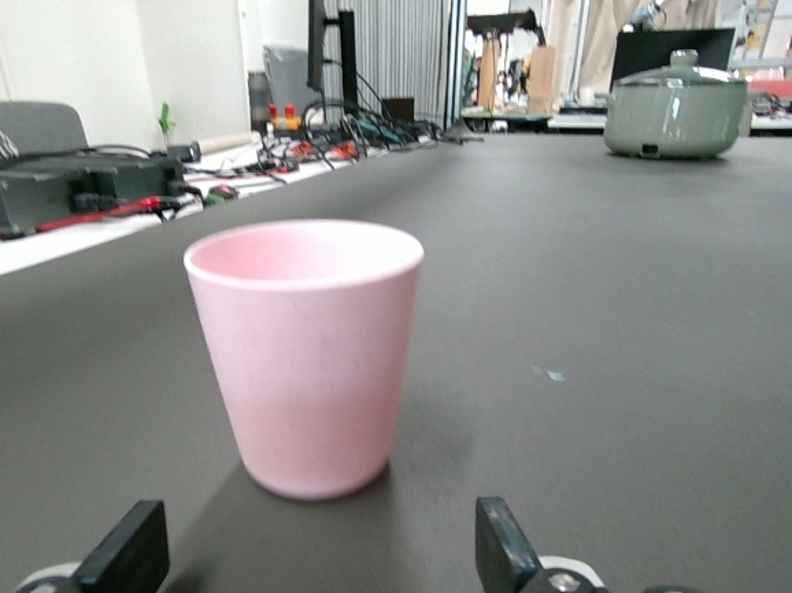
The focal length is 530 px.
- How wide must the gripper open to fit around the cup?
- About 6.3 cm
- What's the real length of the cup, longest dimension?
- About 10.3 cm
- Tell me the distance from the viewpoint to the cup.
- About 15.3 cm
